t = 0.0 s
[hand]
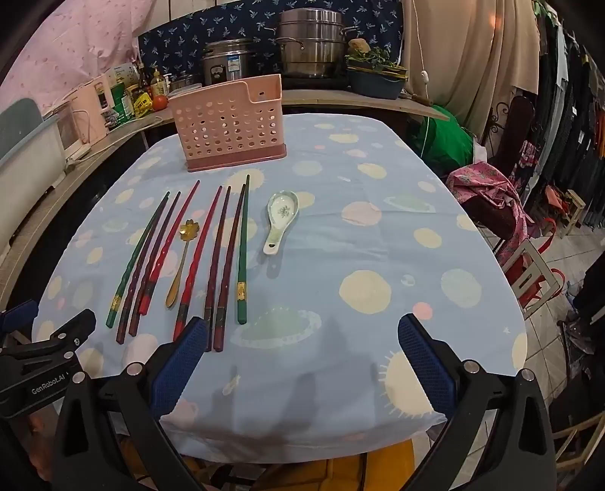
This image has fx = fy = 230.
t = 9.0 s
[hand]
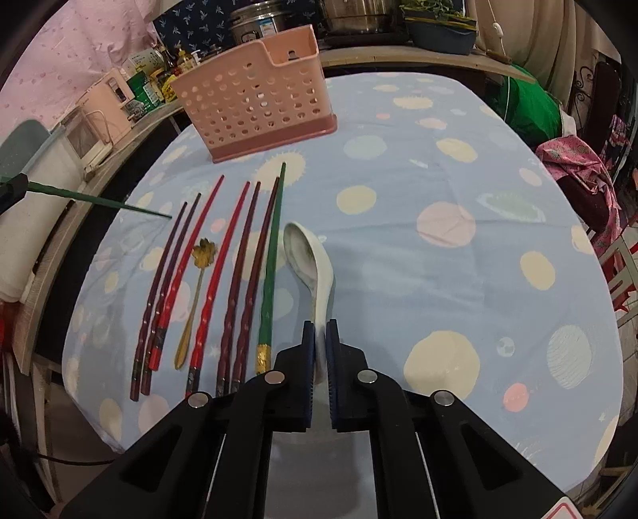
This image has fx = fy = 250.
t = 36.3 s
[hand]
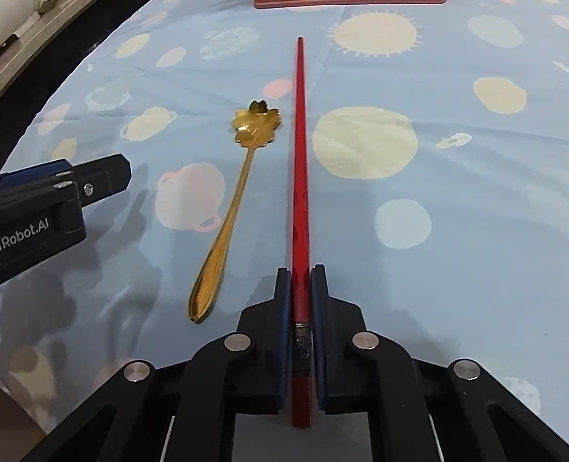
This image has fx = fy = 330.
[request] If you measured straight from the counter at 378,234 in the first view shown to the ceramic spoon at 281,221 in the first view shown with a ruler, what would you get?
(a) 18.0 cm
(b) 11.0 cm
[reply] b
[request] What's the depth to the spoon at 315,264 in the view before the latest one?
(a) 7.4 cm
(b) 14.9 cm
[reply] b
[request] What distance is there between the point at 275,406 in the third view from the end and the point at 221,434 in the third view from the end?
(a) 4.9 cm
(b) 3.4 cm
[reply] a
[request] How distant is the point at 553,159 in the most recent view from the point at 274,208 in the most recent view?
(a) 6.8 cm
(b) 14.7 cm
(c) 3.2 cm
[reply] b
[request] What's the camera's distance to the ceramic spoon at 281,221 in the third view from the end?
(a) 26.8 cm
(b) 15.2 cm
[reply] a
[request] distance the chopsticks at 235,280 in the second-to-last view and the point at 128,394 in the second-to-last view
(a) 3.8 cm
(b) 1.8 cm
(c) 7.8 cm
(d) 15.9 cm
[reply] d
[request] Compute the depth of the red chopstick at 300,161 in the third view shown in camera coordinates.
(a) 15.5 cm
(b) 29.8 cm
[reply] a
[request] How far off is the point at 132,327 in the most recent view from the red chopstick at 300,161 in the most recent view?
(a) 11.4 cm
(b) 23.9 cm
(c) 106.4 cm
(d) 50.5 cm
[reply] a
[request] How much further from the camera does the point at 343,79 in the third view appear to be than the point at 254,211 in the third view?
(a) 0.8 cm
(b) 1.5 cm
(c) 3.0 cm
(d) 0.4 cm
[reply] c
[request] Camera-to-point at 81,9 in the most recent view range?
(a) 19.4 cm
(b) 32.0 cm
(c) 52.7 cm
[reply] b
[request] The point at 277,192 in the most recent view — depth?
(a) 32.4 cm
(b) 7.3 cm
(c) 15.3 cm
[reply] c
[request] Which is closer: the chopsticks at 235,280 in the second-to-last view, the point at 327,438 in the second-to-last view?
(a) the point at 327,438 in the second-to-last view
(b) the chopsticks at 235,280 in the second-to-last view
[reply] a
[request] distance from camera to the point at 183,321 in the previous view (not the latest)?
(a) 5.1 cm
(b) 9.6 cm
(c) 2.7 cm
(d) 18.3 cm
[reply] d
